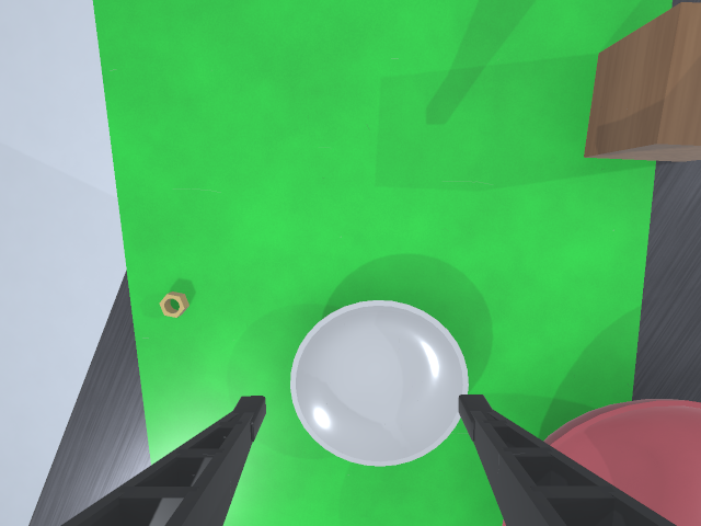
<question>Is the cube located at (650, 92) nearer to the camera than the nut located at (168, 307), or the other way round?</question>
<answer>the cube</answer>
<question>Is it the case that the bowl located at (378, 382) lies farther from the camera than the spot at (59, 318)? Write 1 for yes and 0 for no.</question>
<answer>0</answer>
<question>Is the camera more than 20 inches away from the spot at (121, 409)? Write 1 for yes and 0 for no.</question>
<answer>0</answer>
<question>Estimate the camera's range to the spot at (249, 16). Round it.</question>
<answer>0.20 metres</answer>
